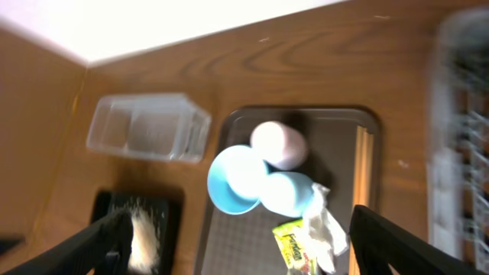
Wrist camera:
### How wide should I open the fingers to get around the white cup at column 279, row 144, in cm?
Approximately 6.6 centimeters.

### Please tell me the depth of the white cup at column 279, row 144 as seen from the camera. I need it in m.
It's 0.373 meters away.

